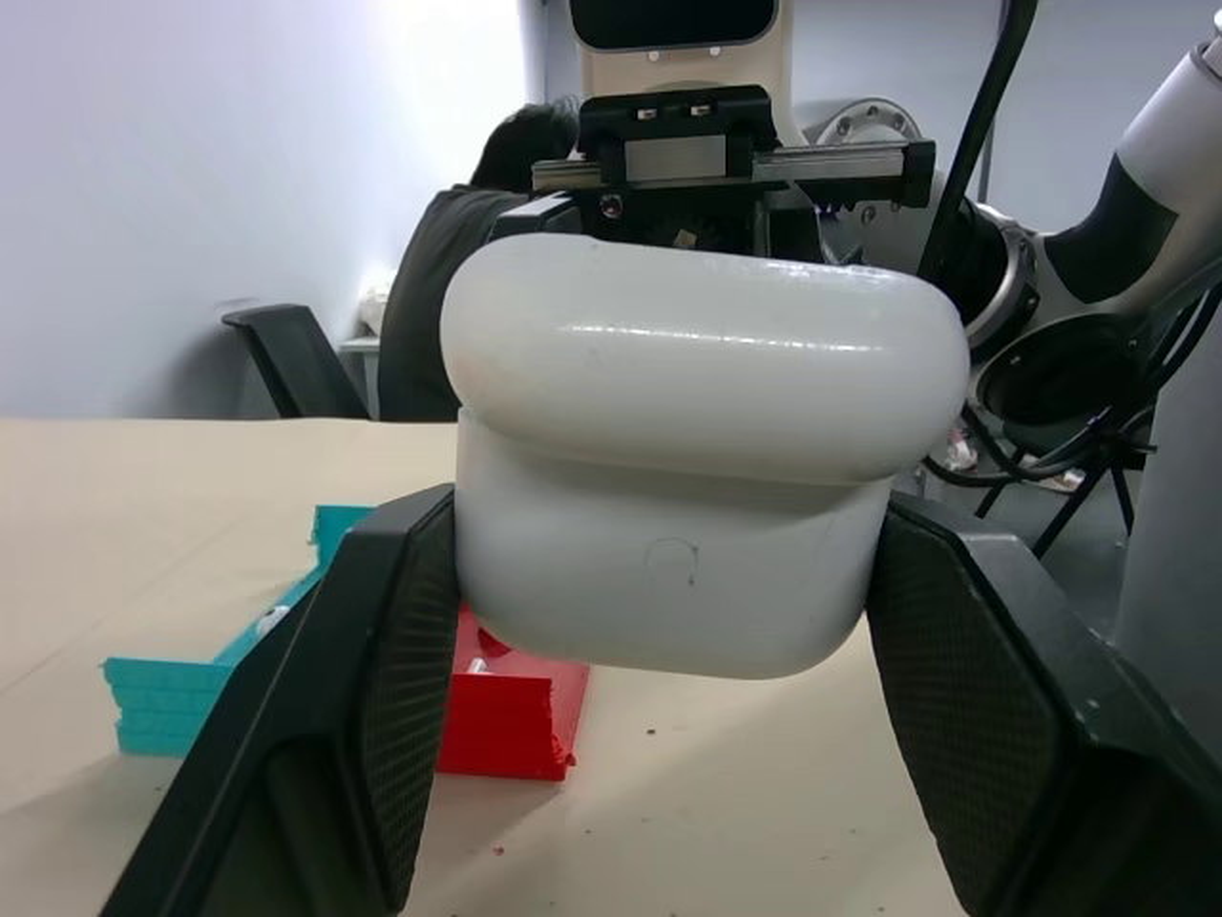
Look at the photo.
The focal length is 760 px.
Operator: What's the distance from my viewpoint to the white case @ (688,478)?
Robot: 8.3 centimeters
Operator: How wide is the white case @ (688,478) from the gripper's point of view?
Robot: 5.0 centimeters
